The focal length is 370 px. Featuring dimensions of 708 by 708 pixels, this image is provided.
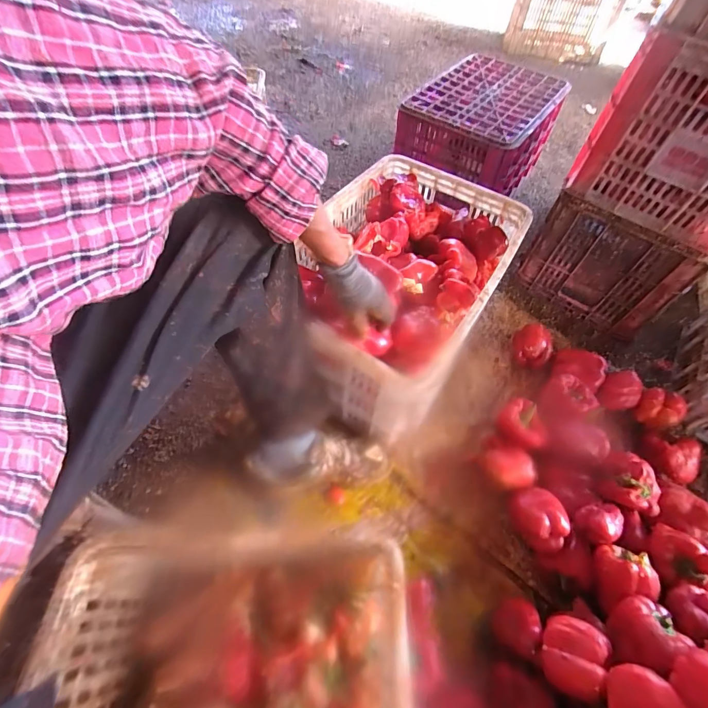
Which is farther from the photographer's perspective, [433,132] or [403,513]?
[433,132]

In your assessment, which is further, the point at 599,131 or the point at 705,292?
the point at 705,292

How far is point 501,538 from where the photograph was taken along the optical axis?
2.100 feet

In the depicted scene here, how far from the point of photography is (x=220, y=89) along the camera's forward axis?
0.247 m

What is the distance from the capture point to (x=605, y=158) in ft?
2.360

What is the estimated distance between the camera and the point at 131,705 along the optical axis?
461 millimetres

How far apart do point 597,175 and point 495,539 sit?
0.746 metres

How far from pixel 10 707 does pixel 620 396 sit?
945 mm

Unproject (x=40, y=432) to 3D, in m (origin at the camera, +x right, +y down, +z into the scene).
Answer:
(-0.182, 0.045, 0.220)

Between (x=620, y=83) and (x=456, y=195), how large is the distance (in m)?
0.338

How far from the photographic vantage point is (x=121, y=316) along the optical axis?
0.298 meters

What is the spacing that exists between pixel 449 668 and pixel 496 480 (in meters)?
0.282

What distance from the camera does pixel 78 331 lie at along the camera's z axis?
0.265 meters

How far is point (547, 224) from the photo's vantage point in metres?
0.863

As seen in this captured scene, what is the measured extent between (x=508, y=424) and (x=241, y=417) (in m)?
0.516

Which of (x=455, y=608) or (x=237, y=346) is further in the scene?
(x=455, y=608)

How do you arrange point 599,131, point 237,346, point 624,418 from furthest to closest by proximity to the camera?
point 624,418
point 599,131
point 237,346

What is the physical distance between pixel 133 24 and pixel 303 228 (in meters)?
0.191

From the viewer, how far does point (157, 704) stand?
0.437 metres

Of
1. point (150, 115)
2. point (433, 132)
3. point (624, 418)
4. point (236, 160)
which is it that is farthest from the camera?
point (433, 132)

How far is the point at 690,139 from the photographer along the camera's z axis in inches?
24.78

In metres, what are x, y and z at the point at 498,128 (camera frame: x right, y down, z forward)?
(0.375, -0.588, 0.931)

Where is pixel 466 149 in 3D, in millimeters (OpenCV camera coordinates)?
(304, -555, 974)
